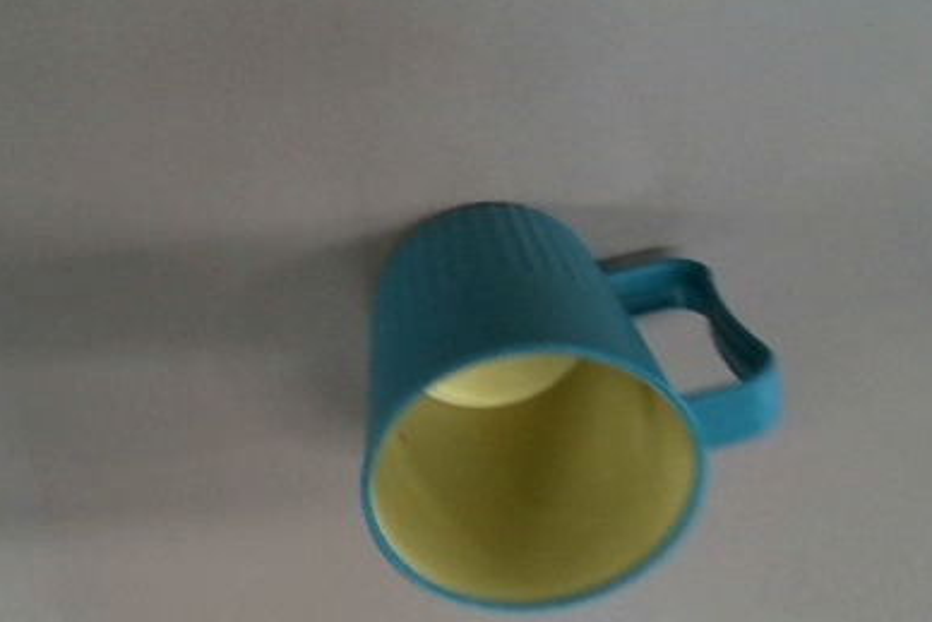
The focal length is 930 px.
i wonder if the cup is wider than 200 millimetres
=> No.
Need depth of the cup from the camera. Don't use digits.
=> Two hundred eighty-six millimetres.
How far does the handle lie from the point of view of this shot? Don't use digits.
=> Two hundred twenty-five millimetres.
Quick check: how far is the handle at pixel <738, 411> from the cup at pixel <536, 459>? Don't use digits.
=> Seventy-three millimetres.
